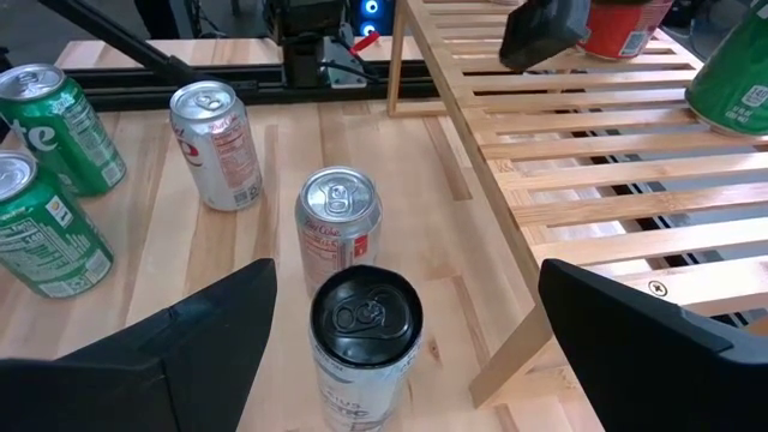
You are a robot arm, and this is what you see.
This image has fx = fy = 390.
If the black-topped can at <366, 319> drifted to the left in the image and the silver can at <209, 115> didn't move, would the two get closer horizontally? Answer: Yes.
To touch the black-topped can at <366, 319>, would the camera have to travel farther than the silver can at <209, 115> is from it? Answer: No.
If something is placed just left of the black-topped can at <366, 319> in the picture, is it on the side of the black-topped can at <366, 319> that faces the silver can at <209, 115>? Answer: Yes.
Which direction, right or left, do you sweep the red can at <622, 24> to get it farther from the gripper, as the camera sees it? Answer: Right.
